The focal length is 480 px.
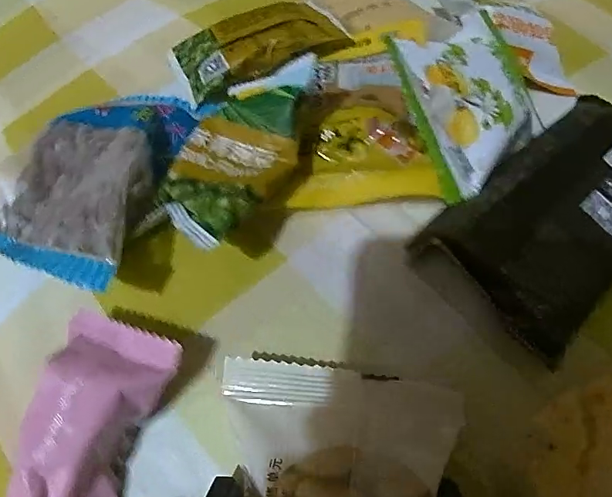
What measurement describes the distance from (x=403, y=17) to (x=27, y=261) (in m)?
0.18

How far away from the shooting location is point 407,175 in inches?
6.06

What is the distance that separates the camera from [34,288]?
156 mm

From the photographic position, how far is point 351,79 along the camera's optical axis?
0.601 ft

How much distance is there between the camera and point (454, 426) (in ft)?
0.33

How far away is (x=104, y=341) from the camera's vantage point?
0.409 ft

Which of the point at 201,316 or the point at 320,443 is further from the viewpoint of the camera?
the point at 201,316

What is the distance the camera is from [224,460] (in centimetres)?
12.1

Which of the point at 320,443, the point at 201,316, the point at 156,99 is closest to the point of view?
the point at 320,443

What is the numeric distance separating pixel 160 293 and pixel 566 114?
169mm

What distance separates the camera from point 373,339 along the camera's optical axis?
0.14 metres

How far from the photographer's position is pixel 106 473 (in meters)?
0.11

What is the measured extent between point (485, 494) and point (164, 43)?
0.25 m

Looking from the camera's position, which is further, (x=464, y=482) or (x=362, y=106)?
(x=362, y=106)

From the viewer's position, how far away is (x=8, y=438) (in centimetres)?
12.7

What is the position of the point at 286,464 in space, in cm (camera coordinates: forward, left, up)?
(10.1, 0.5, -4.9)

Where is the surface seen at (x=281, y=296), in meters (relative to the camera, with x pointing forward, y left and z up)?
(0.146, 0.008, -0.015)

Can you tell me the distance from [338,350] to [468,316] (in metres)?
0.04

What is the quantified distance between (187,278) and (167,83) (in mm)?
109

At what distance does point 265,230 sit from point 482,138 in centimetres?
8.0

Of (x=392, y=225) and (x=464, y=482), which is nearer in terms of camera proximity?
(x=464, y=482)

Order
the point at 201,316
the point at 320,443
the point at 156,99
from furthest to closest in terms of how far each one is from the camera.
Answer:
the point at 156,99 → the point at 201,316 → the point at 320,443

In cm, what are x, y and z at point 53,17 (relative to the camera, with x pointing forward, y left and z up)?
(25.6, 16.3, 16.3)
